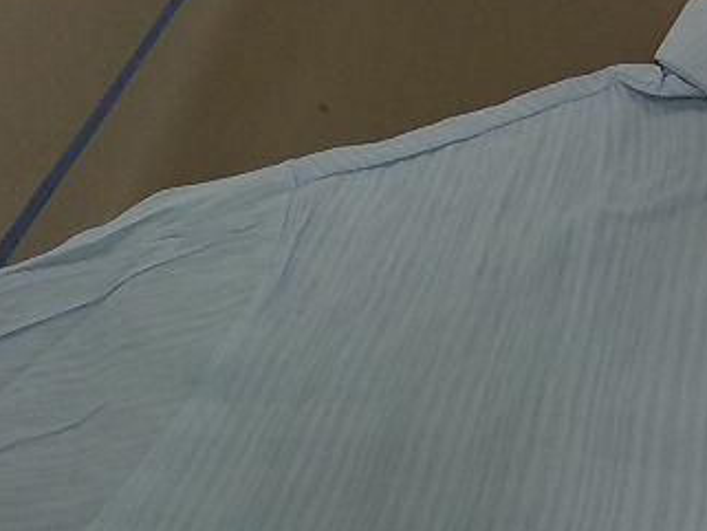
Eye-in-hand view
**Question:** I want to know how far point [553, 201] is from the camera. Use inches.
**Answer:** 14.8 inches

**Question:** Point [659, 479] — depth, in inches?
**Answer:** 11.4 inches

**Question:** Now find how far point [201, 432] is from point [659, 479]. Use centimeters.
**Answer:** 15.0 centimeters

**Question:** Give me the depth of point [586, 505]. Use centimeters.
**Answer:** 28.9 centimeters

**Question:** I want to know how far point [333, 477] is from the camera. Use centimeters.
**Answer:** 31.9 centimeters

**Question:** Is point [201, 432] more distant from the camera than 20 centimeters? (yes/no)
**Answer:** yes

